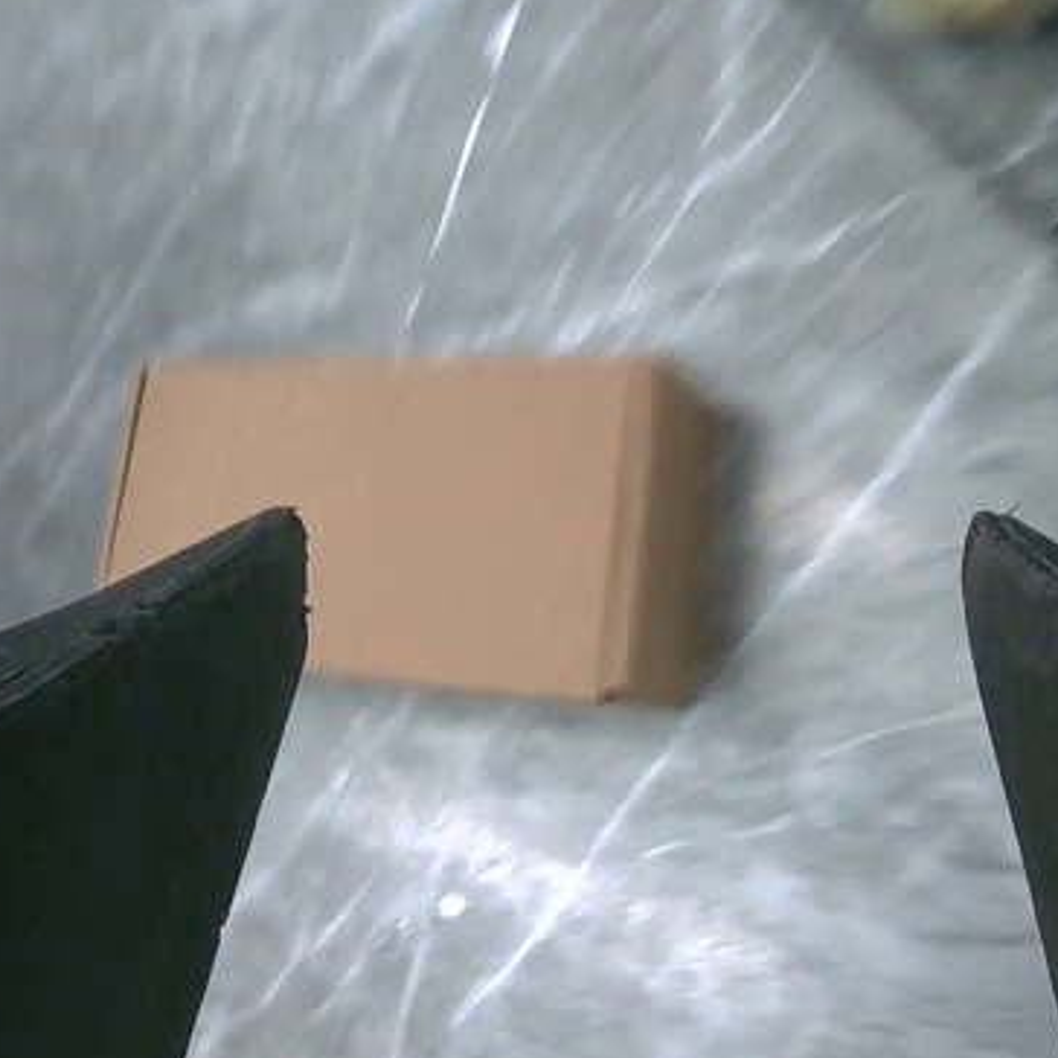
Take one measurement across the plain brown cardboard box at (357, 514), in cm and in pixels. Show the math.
Actual size ~ 18.7 cm
Endpoints: (113, 499), (705, 536)
Size in pixels = sqrt((705 - 113)**2 + (536 - 499)**2) = 593 px
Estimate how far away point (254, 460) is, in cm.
34.3
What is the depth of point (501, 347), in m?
0.387
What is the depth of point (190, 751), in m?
0.113
